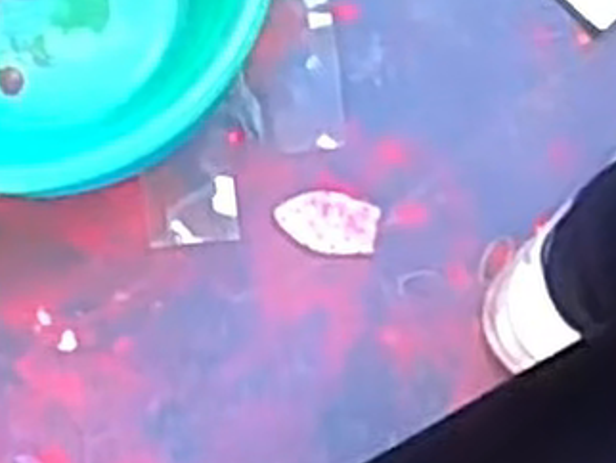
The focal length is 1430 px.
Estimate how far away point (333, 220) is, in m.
0.77
